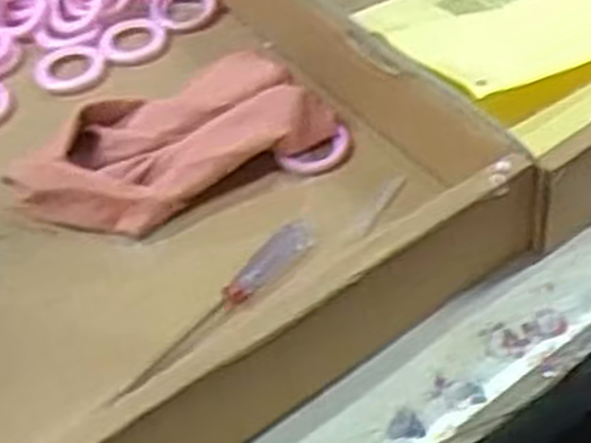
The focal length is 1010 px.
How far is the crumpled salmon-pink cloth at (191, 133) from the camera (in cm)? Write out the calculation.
Edge pixels: (30, 215), (296, 79)
Real size: about 14.7 cm
Size in pixels = sqrt((296 - 30)^2 + (215 - 79)^2) = 299 px
Depth = focal length * real size / size in pixels = 1010 * 14.7 / 299 = 49.7 cm
